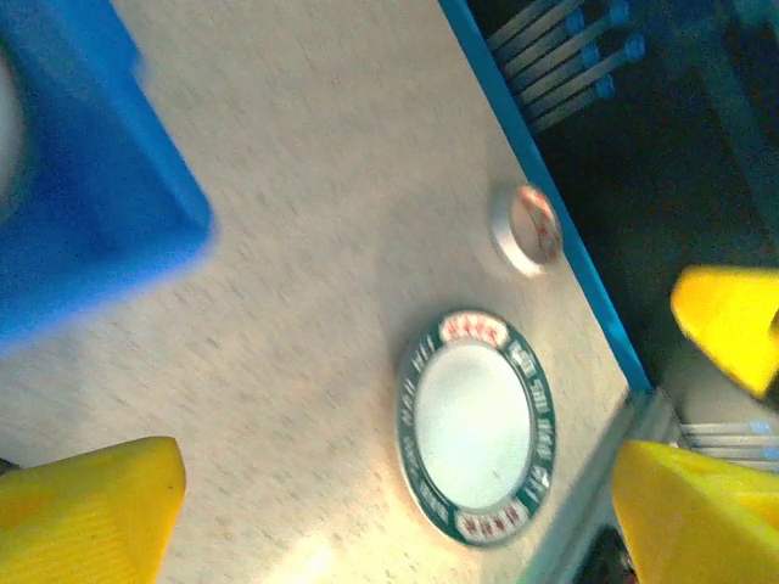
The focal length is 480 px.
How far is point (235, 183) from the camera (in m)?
0.31
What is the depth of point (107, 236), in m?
0.24
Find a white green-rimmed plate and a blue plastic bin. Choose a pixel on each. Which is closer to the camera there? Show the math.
White green-rimmed plate: at (475, 400), depth: about 39.0 cm
Blue plastic bin: at (115, 213), depth: about 21.9 cm
Depths: 21.9 < 39.0
Closer: blue plastic bin
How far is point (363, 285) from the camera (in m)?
0.35
